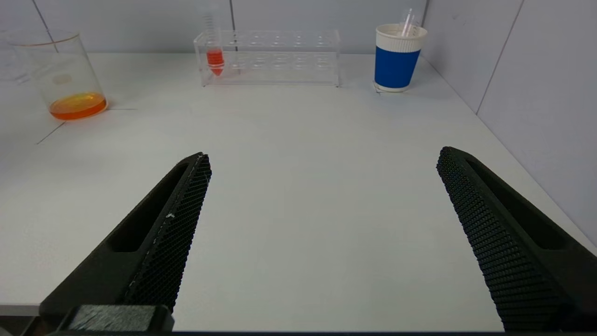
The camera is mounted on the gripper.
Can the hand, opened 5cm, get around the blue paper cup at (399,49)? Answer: no
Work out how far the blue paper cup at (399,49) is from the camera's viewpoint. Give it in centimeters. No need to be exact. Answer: 45cm.
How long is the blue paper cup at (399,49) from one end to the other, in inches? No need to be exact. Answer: My estimate is 4in.
